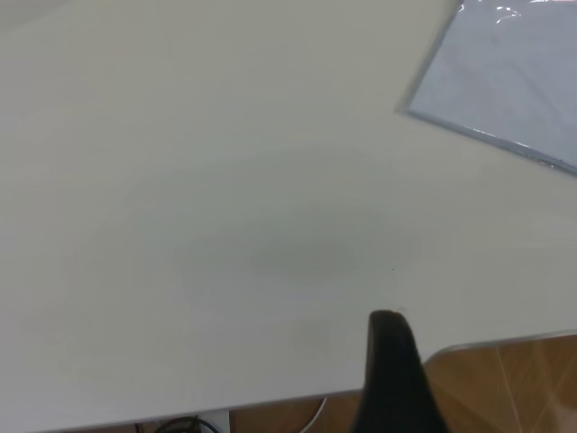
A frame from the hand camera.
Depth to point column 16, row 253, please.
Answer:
50.6cm
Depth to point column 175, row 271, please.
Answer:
49.0cm
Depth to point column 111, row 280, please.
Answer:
48.9cm
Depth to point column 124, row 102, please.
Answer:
57.7cm
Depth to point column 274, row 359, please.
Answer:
45.1cm
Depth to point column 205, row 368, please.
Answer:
45.1cm
